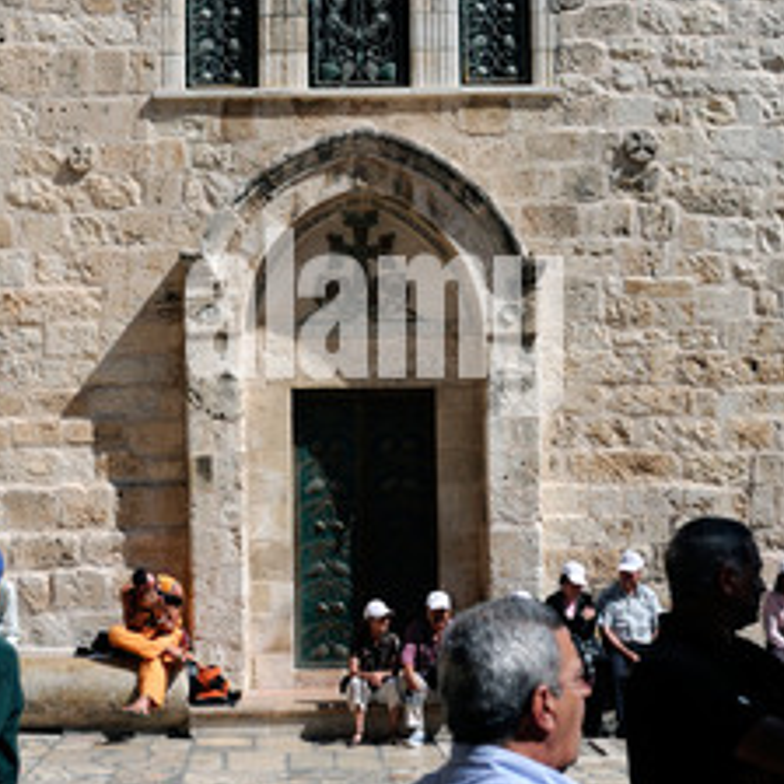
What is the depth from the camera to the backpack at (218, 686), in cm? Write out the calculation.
Edge pixels: (189, 694), (241, 694)
Actual span across the view ≈ 33.9 cm
Span in pixels = 241 - 189 = 52 px
Focal length ≈ 1620 px
Depth = focal length · actual span / span in pixels = 1620 · 33.9 / 52 = 1056.1 cm
